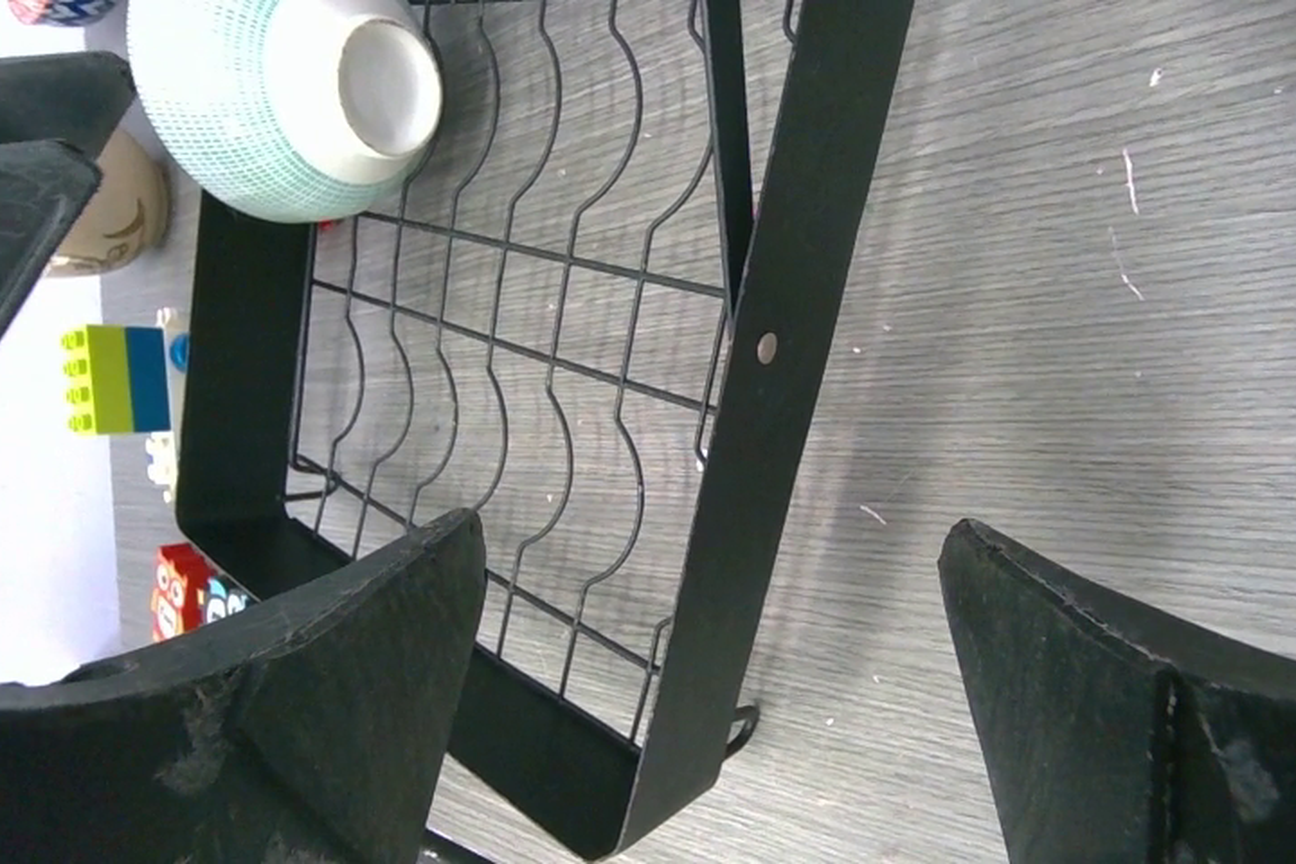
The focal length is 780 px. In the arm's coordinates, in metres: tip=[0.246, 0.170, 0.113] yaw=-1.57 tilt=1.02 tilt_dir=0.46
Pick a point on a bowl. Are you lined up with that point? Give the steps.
Bowl: at (288, 85)
Spot straight below the gripper: (914, 501)
Error right in the image ≈ -0.181 m
Error up in the image ≈ 0.137 m
Image right, in the arm's axes = (cos(yaw), sin(yaw)) = (cos(-1.57), sin(-1.57)) = (0.001, -1.000)
Image up, in the arm's axes = (-sin(yaw), cos(yaw)) = (1.000, 0.001)
Move = error right × image right + error up × image up = -0.181 × (0.001, -1.000) + 0.137 × (1.000, 0.001) = (0.137, 0.181) m
New position = tip + move = (0.246, 0.170) + (0.137, 0.181) = (0.383, 0.351) m
Length of the move = √(0.137² + 0.181²) = 0.227 m
Lined up (within 0.02 m)? 0.227 ≥ 0.02, so no
